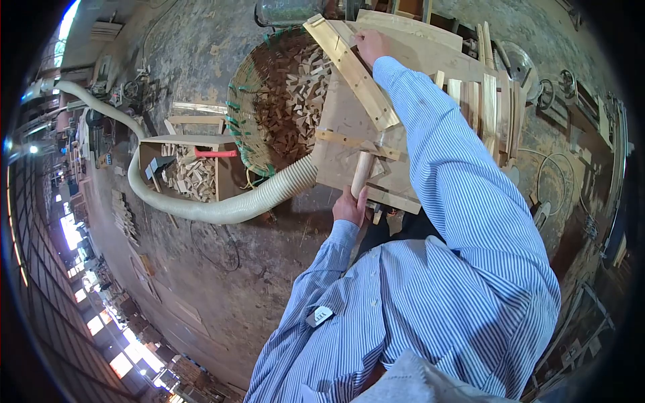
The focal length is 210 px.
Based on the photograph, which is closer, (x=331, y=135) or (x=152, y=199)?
(x=331, y=135)

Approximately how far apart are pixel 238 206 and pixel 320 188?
2.431 feet

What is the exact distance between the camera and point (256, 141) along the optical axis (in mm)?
1092

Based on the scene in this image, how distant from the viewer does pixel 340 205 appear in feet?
1.873

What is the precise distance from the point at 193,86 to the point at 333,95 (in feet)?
6.490

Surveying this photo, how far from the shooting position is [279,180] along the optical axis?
0.902 meters

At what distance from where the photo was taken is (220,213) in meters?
1.011

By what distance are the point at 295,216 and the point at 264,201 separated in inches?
31.41

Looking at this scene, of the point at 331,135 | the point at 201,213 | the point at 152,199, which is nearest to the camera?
the point at 331,135

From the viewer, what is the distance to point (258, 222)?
1.745m

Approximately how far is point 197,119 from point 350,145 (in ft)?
6.074

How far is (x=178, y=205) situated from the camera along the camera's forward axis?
1.198m

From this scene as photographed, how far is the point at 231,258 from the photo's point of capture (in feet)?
6.721

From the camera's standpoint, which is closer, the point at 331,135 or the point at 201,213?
the point at 331,135

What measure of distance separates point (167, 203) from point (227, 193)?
56.6 cm

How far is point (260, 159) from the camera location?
0.984 meters

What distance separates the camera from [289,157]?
1181 mm

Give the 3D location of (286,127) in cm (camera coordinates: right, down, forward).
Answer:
(-22.3, -45.2, 116.3)

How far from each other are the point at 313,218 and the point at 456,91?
135.2cm

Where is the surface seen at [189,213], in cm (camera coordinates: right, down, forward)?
(-89.8, 6.8, 117.4)

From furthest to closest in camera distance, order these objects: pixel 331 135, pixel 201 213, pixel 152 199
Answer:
pixel 152 199 > pixel 201 213 > pixel 331 135

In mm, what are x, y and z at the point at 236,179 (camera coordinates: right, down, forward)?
(-595, -162, 1322)
